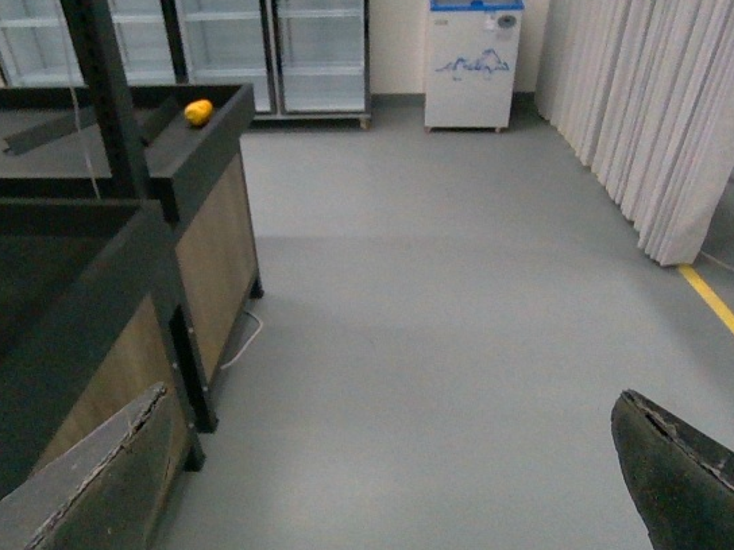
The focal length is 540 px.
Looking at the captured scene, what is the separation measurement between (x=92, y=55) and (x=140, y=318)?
435 millimetres

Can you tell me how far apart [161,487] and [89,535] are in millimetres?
22

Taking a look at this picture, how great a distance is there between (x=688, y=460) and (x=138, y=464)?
0.085m

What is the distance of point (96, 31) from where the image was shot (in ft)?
2.636

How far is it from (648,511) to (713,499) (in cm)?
1.5

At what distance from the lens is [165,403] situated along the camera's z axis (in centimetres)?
9.5

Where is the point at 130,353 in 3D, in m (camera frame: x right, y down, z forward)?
(-0.404, 0.135, 0.898)

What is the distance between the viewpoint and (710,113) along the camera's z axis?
1.661 meters

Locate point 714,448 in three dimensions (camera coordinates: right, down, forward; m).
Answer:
(0.053, 0.026, 0.082)

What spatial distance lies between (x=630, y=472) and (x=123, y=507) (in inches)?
3.36

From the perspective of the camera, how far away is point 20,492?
2.65 inches

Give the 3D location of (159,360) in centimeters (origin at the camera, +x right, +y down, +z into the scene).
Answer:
(-39.8, 16.5, 101.5)

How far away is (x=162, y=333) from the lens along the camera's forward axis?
3.366ft

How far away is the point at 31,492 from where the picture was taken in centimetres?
6.9

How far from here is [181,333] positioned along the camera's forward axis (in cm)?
107.3

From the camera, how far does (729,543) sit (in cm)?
7.5

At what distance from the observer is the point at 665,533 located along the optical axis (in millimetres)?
86
